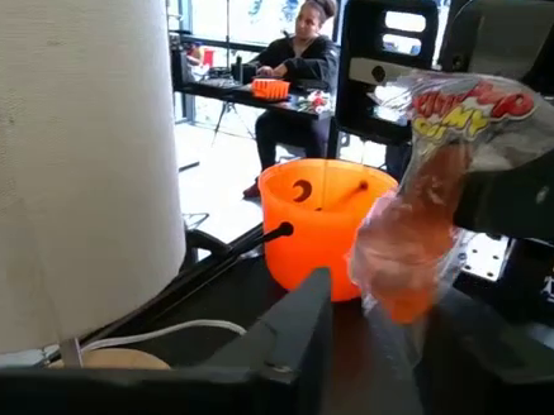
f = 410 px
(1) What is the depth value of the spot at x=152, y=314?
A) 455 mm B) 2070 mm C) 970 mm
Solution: A) 455 mm
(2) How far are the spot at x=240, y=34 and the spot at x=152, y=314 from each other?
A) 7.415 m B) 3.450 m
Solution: B) 3.450 m
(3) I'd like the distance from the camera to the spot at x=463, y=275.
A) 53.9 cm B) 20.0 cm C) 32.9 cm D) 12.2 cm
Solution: A) 53.9 cm
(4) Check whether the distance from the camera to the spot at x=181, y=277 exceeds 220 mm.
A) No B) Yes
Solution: B) Yes
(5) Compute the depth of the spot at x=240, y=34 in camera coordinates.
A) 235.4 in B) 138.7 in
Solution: B) 138.7 in
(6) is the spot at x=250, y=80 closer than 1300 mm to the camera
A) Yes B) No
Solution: B) No
